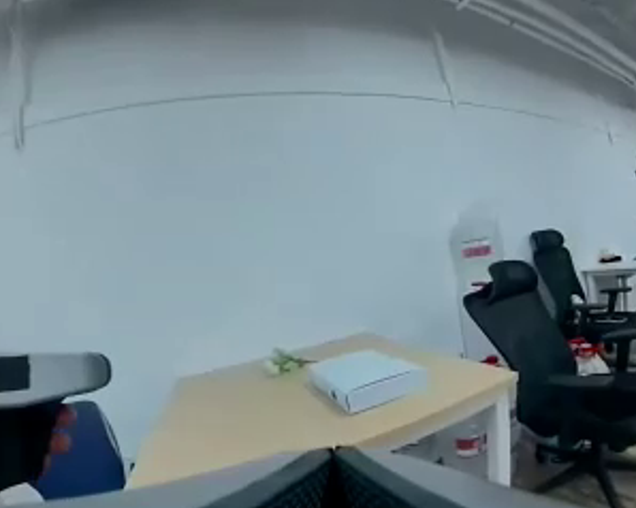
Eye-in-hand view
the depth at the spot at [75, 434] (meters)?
0.95 m
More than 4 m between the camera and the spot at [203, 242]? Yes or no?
No
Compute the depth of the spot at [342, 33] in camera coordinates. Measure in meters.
2.03 m
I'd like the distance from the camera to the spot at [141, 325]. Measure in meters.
1.46 m
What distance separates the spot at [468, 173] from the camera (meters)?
2.15 m
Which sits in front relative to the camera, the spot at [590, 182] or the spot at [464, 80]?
The spot at [464, 80]
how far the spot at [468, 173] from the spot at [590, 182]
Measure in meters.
1.76 m
